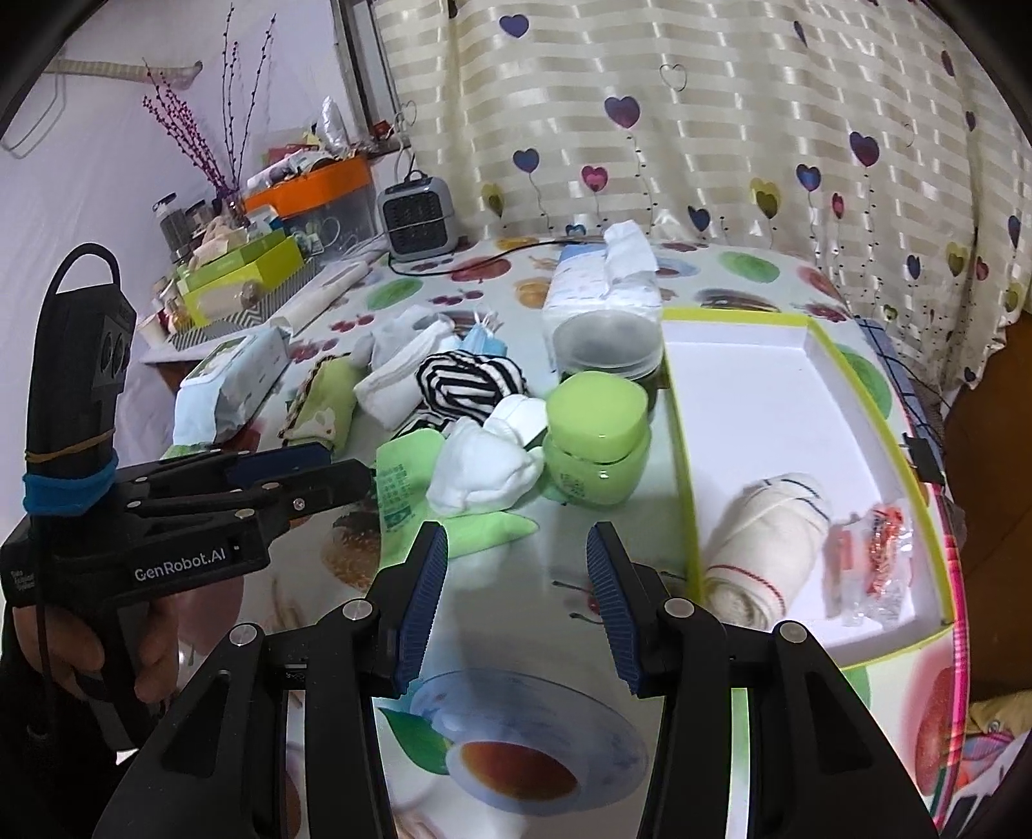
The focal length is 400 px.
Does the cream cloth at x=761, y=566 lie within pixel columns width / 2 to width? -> yes
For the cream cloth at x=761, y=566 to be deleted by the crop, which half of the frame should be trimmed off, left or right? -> right
